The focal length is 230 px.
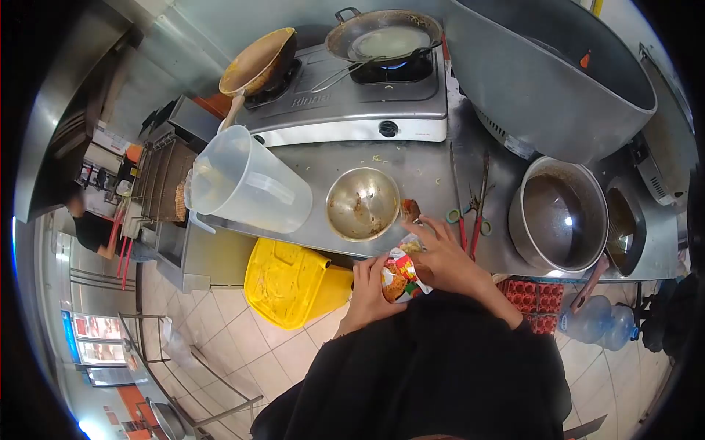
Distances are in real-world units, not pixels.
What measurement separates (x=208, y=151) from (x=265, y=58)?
441 millimetres

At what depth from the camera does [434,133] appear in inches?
18.78

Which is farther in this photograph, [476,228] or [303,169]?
[303,169]

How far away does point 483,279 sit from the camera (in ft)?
0.908

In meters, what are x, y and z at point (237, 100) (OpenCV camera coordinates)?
(-0.339, -0.332, 0.489)

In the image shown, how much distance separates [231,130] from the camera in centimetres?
39.3

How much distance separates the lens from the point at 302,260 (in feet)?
2.908

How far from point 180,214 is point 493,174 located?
1.100 meters

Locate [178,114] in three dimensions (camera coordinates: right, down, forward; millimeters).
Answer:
(-669, -393, 556)

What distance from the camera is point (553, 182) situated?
1.185 ft

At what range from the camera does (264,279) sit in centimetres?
96.2

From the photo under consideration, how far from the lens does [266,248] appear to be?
0.958m

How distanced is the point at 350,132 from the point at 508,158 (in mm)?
398

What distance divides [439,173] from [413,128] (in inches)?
4.89

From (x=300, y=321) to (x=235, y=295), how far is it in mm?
1075

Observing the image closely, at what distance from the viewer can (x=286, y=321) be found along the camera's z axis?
848 mm

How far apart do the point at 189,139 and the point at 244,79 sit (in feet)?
1.117

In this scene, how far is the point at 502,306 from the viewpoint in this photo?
10.74 inches

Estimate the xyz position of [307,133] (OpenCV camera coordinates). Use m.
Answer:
(-0.145, -0.238, 0.570)
